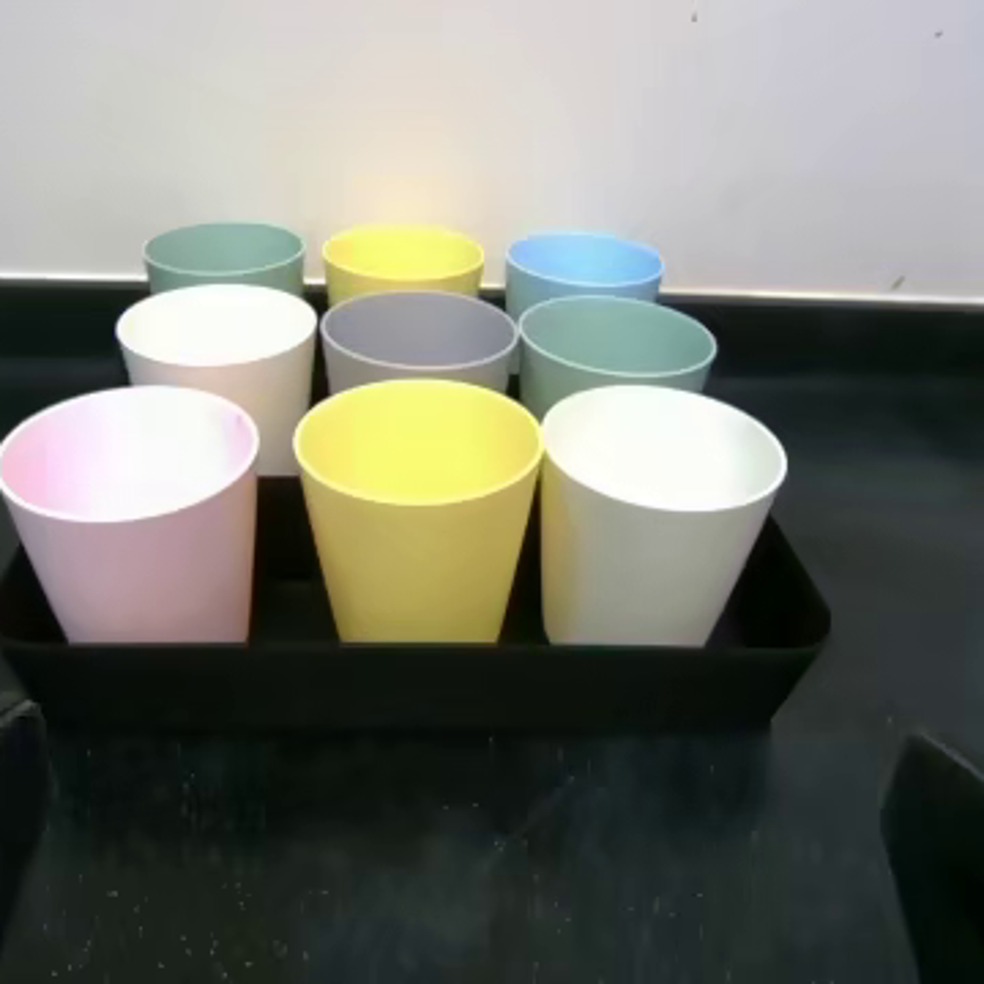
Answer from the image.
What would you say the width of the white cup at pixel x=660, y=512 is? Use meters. 0.066 meters
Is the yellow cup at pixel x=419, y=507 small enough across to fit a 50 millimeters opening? nope
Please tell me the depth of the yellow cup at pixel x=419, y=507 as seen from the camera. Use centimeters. 24.6 centimeters
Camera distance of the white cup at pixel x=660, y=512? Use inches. 9.9 inches
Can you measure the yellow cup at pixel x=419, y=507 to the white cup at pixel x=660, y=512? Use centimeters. 6.8 centimeters
